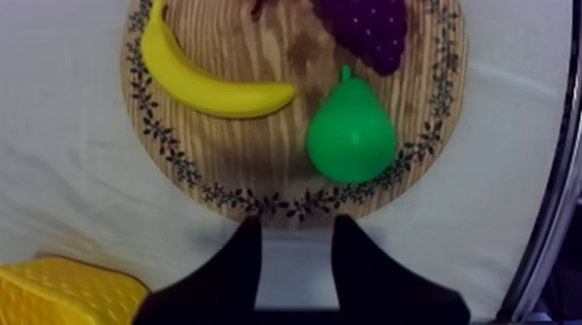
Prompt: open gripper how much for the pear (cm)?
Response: approx. 7 cm

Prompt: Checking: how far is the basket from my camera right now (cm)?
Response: approx. 27 cm

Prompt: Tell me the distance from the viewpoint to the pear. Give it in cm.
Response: approx. 25 cm

